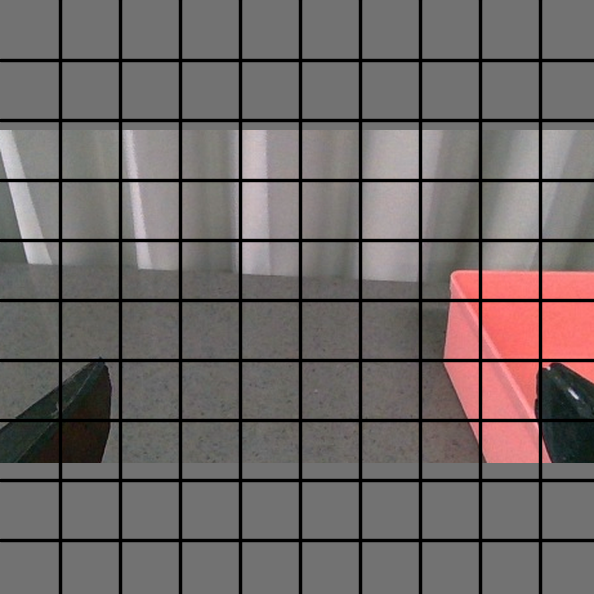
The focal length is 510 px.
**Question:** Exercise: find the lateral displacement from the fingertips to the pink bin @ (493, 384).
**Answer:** Right 165 millimetres.

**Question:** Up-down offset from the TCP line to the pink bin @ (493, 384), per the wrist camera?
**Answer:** Down 217 millimetres.

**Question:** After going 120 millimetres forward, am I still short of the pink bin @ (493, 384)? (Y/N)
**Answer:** Y.

